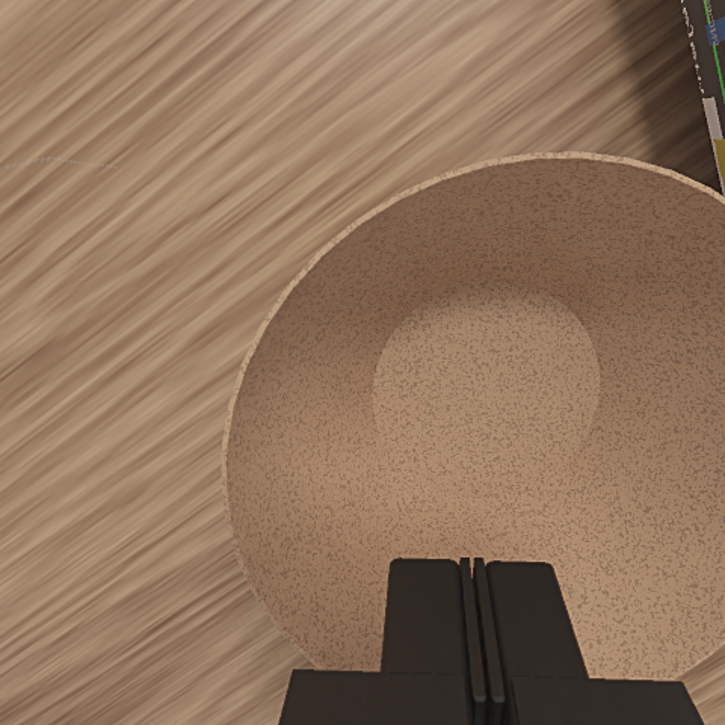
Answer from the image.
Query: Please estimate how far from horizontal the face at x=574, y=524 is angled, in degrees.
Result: About 56°.
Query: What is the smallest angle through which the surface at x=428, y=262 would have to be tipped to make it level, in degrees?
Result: About 58°.
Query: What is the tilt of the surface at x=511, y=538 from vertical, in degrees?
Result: About 34°.
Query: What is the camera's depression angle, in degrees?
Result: About 74°.
